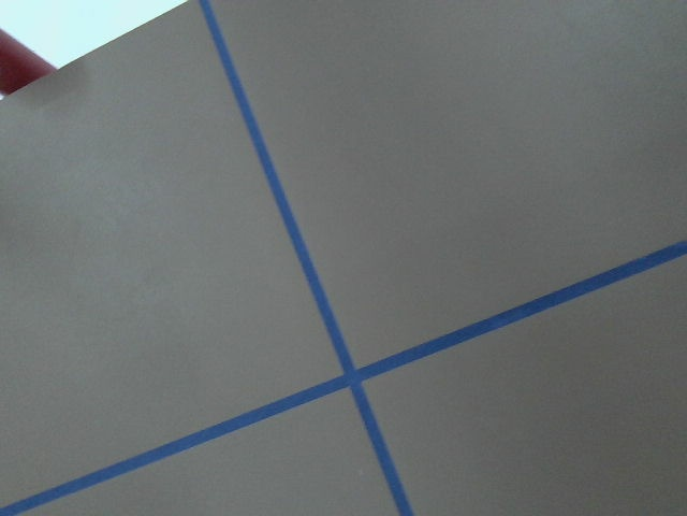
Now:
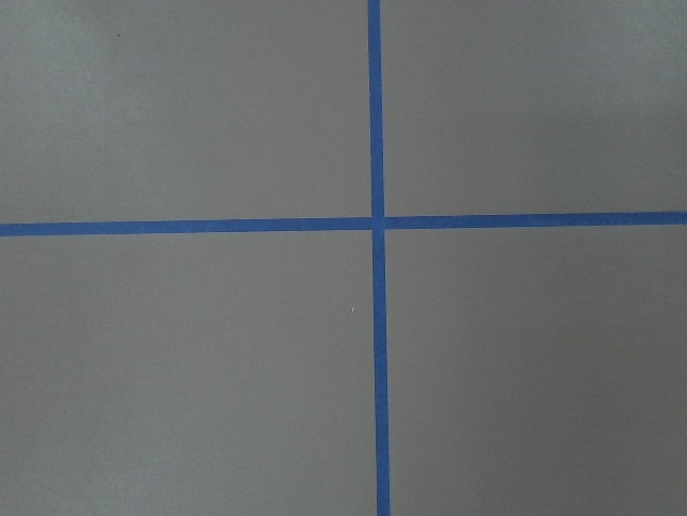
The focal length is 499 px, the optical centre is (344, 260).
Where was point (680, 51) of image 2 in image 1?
[538, 133]
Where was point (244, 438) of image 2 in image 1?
out of view
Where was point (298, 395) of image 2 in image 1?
out of view
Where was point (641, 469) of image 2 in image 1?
out of view
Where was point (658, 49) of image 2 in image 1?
[518, 140]
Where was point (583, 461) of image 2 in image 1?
out of view
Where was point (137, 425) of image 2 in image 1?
out of view
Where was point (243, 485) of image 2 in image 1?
out of view
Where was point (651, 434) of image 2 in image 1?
out of view
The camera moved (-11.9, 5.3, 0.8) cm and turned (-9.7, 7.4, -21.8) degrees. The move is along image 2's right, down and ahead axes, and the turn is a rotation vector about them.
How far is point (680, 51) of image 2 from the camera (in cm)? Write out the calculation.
Same point in image 1: (538, 133)
Lens distortion: small
With the camera's turn undone = (538, 133) rotated by (9.7, -7.4, 21.8) degrees = (524, 120)
Disparity in x = 524 - 680 = -156 px
Pixels from centre = 524 - 344 = 180 px
Depth = (focal length * move right - pixels from centre * move ahead) / disparity = (499 * (-11.9) - 180 * 0.8) / (-156) = (-5938.1 - 144) / (-156) = -6082.1 / (-156) = 39.0 cm
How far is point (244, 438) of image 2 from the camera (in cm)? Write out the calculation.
Same point in image 1: out of view, so can't triangulate
Depth: about 37.8 cm
